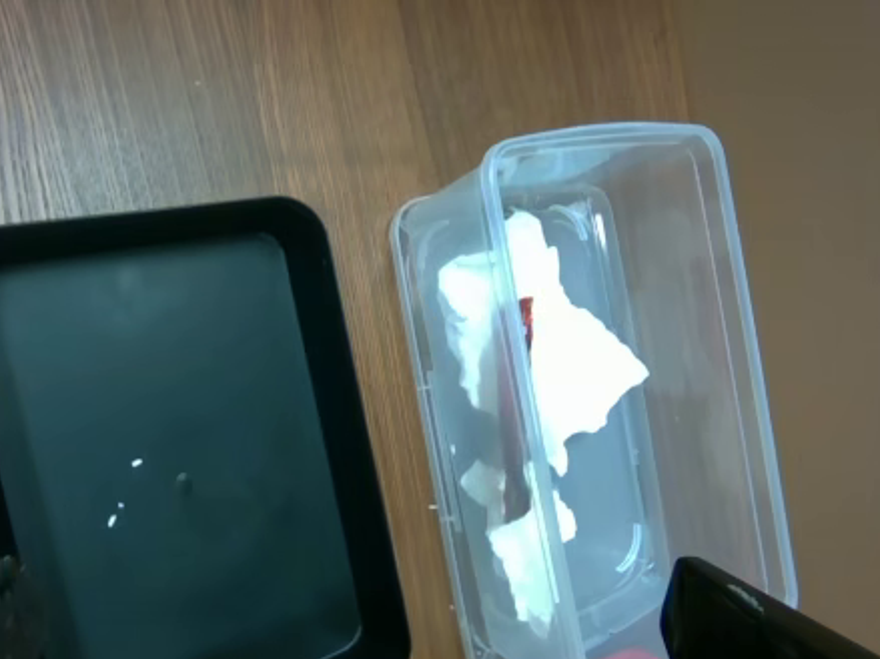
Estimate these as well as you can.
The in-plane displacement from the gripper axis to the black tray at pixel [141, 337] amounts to 11.1 cm to the left and 6.6 cm down.
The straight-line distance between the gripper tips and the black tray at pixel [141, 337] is 27.2 cm.
